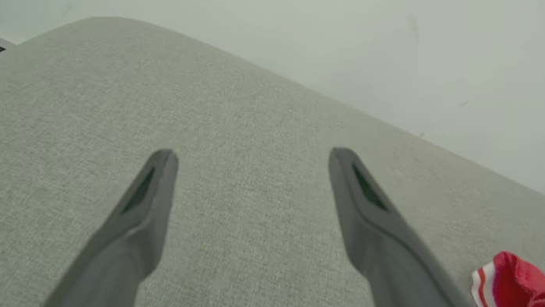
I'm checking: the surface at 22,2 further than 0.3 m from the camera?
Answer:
Yep.
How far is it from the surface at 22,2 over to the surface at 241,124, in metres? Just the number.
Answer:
0.674
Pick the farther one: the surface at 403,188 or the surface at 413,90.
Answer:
surface at 413,90
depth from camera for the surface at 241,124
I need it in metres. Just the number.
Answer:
0.329
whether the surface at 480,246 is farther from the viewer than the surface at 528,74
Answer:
Nope.
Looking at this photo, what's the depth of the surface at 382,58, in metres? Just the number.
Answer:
0.686
